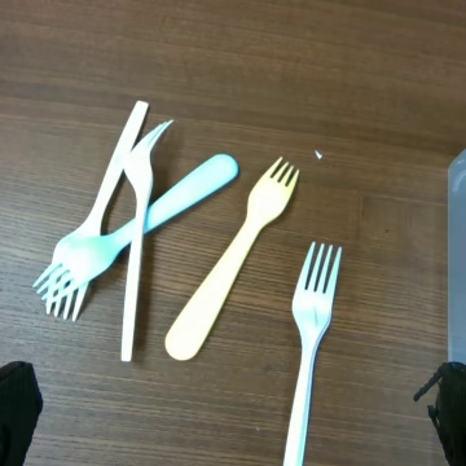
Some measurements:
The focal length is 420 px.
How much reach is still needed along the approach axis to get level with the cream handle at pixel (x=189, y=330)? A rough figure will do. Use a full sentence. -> Moving straight along its axis, the tool tip reaches the level of the cream handle at pixel (x=189, y=330) after 0.14 meters.
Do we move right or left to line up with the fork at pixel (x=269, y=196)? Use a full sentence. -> From the hand's current position, the fork at pixel (x=269, y=196) is to the right.
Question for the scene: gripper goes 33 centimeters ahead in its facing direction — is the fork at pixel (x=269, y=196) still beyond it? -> no
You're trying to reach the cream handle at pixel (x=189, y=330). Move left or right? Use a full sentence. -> For alignment with the cream handle at pixel (x=189, y=330), the direction of travel is left.
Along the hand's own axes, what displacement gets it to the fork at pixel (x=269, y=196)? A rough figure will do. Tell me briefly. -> Go 0.02 meters right, 0.04 meters down and 0.21 meters forward.
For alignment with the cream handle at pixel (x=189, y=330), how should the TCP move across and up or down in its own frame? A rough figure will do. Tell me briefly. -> Shift 0.03 meters left and 0.10 meters down.
